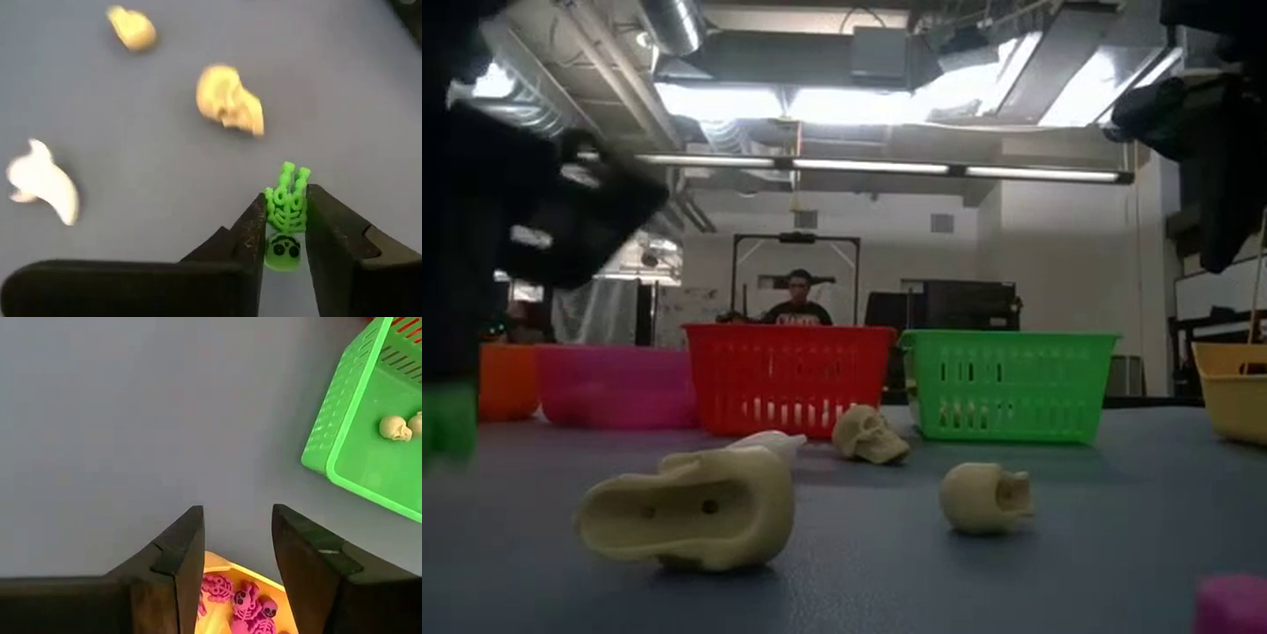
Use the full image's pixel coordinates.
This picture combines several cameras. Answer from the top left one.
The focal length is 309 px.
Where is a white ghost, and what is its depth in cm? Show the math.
Pixel: (45, 183)
Edges: (10, 163), (78, 194)
Span in pixels = sqrt((78 - 10)**2 + (194 - 163)**2) = 75 px
Actual span ~ 2.9 cm
Distance from the camera = focal length * actual span / span in pixels = 309 * 2.9 / 75 = 11.9 cm
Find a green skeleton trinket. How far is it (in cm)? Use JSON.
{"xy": [286, 213], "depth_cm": 10.0}
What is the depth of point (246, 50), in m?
0.149
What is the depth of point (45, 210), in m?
0.125
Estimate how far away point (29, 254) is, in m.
0.119
